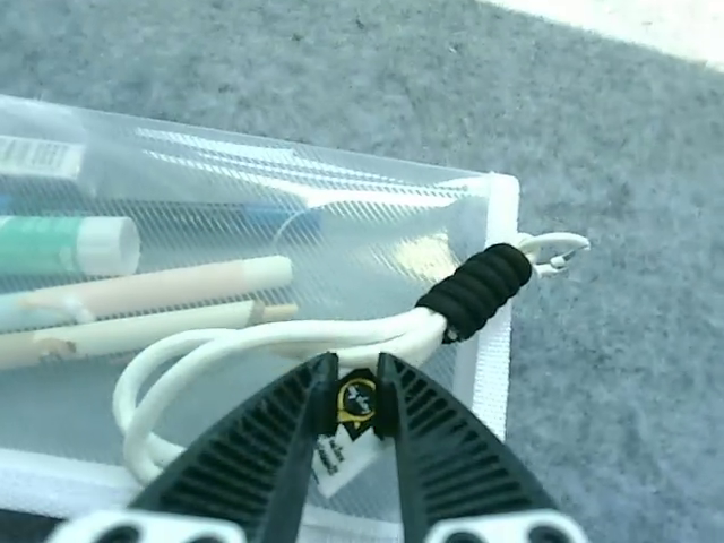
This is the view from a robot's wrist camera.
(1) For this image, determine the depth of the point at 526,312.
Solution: 17.7 centimeters
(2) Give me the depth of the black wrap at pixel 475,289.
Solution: 14.8 centimeters
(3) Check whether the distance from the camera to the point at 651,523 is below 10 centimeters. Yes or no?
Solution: no
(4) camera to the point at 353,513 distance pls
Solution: 14.4 centimeters
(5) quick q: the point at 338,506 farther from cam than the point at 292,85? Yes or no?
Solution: no
